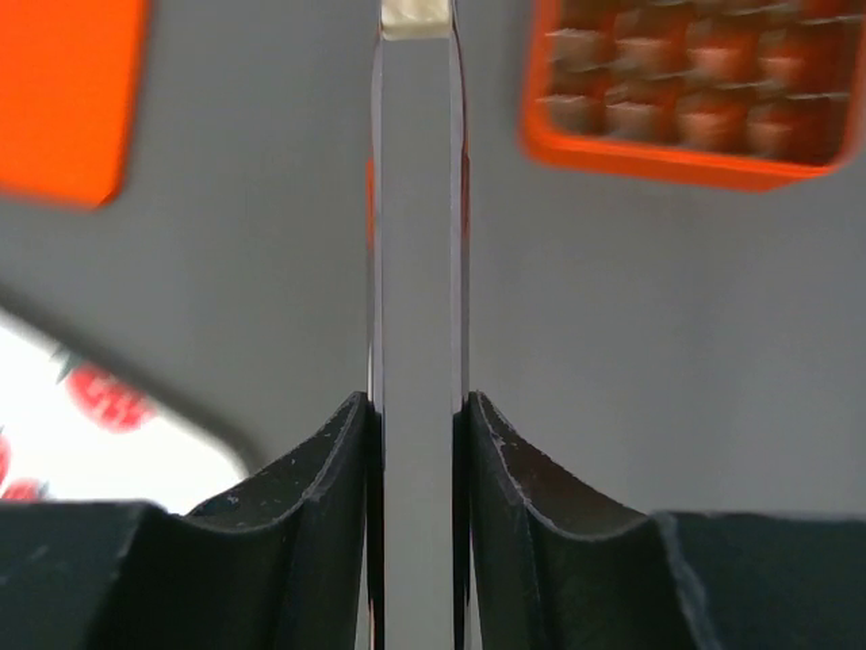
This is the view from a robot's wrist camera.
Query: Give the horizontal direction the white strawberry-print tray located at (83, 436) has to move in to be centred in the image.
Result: right
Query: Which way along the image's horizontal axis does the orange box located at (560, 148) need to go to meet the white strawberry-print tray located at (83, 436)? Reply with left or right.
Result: left
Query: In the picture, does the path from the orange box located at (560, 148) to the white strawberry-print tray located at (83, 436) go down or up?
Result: down
